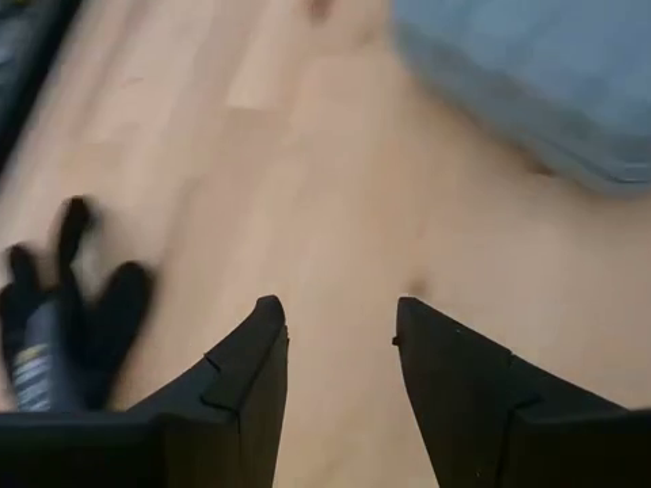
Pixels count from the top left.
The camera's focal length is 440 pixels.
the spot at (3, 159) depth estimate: 32.3 centimeters
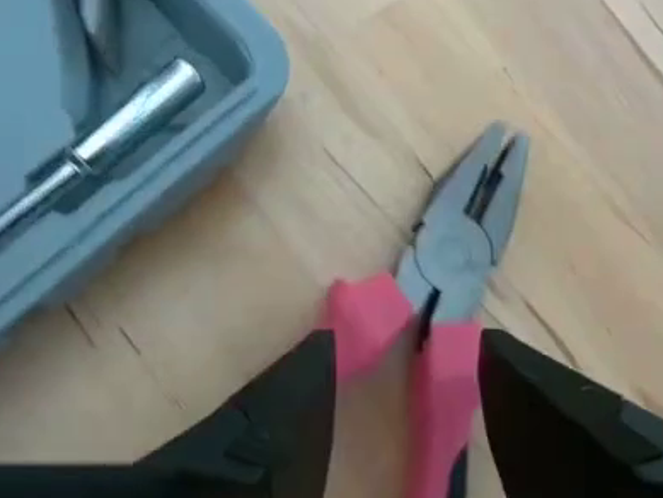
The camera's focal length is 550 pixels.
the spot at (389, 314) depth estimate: 12.6 centimeters
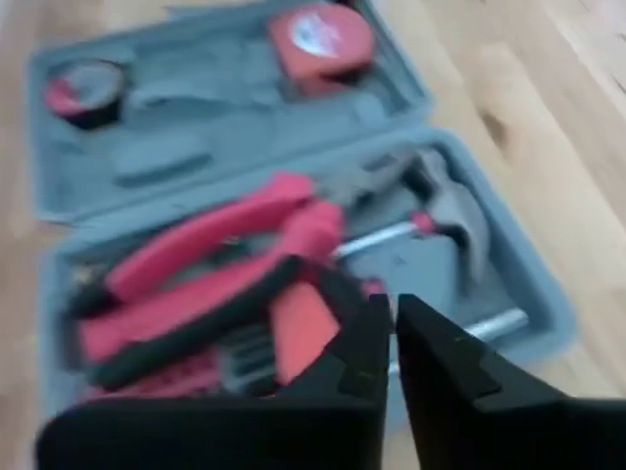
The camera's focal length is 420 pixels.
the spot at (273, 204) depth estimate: 18.9 centimeters
